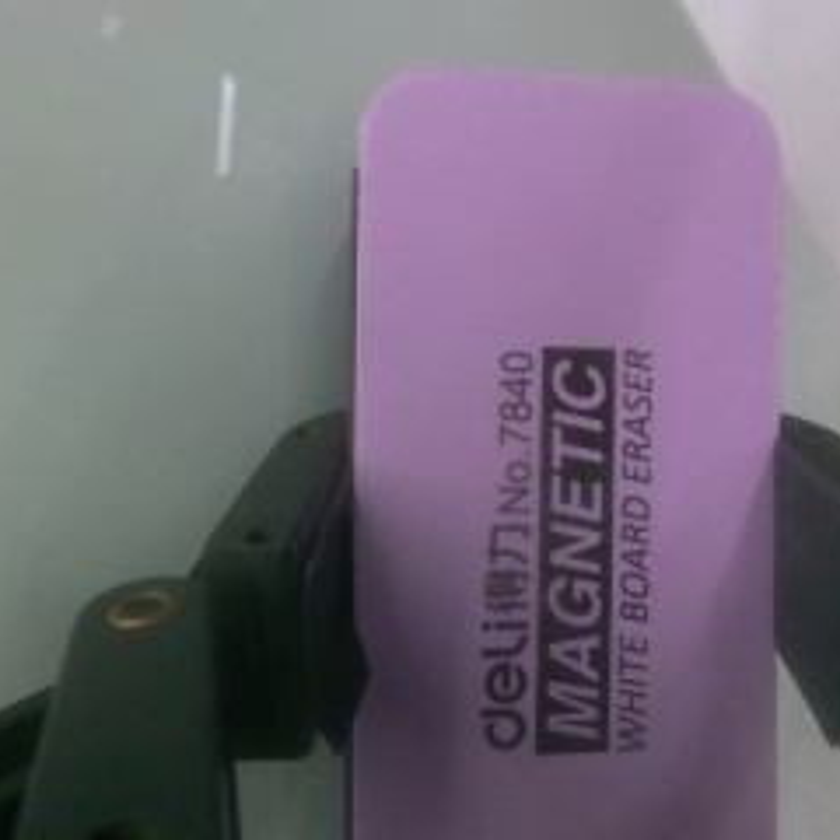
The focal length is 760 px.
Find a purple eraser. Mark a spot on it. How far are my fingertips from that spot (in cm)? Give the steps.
Where the fingertips would meet: pixel (544, 470), depth ≈ 11.4 cm
Purple eraser: pixel (568, 257), depth ≈ 7.9 cm
Forward = object depth − fingertip depth = 7.9 − 11.4 = -3.5 cm
Right of the fingertips ≈ 0.0 cm
Down from the fingertips ≈ -2.4 cm
Distance = √(forward² + right² + down²) = √((-3.5)² + 0.0² + (-2.4)²) = 4.2 cm
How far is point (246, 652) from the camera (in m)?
0.067
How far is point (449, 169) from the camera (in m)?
0.079
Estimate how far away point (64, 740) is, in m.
0.051
